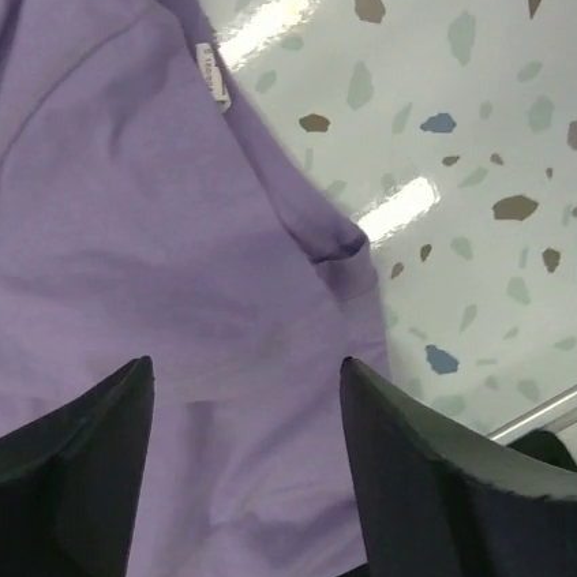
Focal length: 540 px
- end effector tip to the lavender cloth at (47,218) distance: 17 cm
